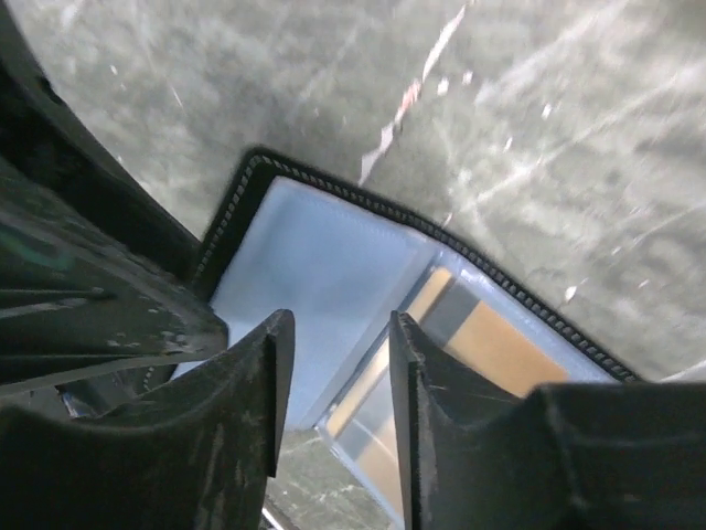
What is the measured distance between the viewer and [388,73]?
17.4 cm

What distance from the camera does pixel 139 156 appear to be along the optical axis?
0.794ft

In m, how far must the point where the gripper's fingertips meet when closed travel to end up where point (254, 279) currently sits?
0.032

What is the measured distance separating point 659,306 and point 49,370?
0.572 ft

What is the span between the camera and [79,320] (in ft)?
0.421

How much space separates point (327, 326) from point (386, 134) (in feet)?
0.246

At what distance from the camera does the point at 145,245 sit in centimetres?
14.3

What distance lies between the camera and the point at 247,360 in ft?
0.331

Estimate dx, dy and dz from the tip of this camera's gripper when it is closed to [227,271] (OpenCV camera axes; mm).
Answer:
(-36, -16, 2)

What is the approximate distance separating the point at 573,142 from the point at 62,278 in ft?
0.496

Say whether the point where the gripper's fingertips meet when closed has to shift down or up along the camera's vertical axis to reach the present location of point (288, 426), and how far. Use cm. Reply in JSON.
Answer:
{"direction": "down", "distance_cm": 5.2}

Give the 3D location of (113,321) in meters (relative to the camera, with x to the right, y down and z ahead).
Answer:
(-0.066, 0.016, 0.131)

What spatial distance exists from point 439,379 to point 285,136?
141 millimetres

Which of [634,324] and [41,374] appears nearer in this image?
[41,374]

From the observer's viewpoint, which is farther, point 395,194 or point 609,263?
point 395,194

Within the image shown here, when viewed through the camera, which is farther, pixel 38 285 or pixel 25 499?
pixel 38 285

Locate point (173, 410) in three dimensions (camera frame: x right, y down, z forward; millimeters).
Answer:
(-27, 22, 73)

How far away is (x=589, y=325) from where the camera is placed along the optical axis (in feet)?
0.502

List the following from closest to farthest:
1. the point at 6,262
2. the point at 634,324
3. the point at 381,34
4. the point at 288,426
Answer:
the point at 6,262 < the point at 634,324 < the point at 381,34 < the point at 288,426

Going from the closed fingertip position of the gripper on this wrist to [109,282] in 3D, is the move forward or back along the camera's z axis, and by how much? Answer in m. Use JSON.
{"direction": "back", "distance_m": 0.024}

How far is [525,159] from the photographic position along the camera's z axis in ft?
0.511

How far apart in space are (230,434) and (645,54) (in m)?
0.150

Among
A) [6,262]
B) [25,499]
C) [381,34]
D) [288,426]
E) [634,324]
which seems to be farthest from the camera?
[288,426]

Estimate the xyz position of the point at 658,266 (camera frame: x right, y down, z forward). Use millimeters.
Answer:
(92, 0, 142)

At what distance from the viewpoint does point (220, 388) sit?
0.278 ft

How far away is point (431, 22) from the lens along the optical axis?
0.164m

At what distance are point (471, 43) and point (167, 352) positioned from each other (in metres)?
0.138
